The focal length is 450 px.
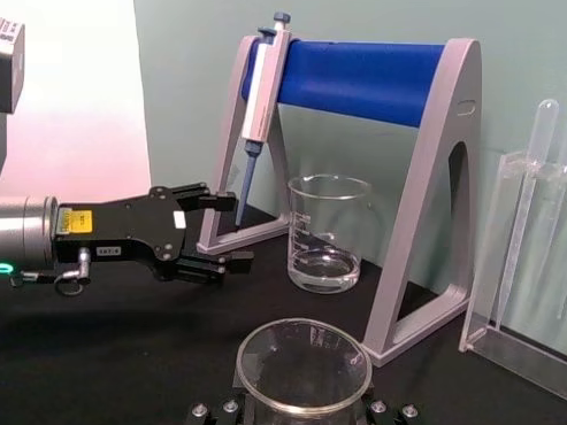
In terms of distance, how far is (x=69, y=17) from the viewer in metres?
0.928

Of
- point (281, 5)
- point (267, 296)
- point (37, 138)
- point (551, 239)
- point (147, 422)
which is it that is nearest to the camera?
point (147, 422)

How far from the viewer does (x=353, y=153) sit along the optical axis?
592 millimetres

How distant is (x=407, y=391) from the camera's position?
0.370 metres

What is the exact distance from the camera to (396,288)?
0.387 metres

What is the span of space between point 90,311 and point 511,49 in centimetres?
47.9

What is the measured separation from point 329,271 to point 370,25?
0.287 meters

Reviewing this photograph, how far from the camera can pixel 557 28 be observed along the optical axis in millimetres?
381

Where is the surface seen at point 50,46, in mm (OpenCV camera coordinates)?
(-475, -338, 923)

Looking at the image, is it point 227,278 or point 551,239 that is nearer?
point 551,239

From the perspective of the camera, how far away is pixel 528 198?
1.260 feet

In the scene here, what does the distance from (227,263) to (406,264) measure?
15.0 cm

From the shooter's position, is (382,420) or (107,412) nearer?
(382,420)

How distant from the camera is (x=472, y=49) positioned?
1.160ft

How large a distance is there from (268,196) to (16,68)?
517 millimetres

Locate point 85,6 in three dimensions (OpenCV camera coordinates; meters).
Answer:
(-0.408, -0.426, 0.939)

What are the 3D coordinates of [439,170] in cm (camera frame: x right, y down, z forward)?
(12.7, -3.4, 37.1)

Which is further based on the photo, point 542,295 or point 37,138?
point 37,138

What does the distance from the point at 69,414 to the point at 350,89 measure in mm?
367

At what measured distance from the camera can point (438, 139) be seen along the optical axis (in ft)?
1.181

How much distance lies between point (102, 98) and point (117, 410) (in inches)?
33.16

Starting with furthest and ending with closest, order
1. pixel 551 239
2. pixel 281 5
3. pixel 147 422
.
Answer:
pixel 281 5, pixel 551 239, pixel 147 422

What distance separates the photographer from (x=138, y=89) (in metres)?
1.061
